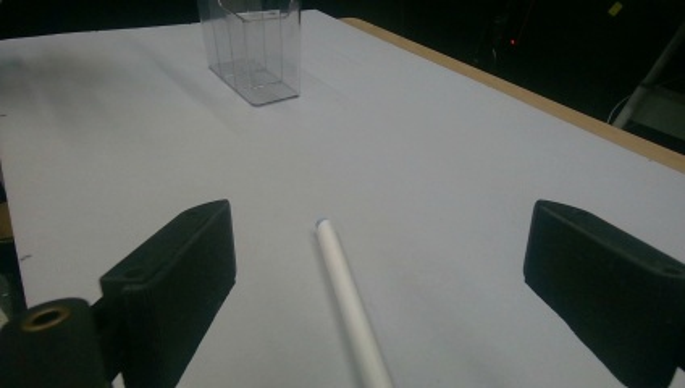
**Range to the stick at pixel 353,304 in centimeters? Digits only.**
19.5

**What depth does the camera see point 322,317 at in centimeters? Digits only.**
19.6

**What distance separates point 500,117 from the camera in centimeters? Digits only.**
41.0

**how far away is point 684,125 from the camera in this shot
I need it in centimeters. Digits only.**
135.4

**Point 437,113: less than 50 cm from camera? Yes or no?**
yes

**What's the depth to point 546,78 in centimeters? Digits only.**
181.8

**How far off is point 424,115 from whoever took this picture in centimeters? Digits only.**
39.6

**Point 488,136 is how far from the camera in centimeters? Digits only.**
37.3

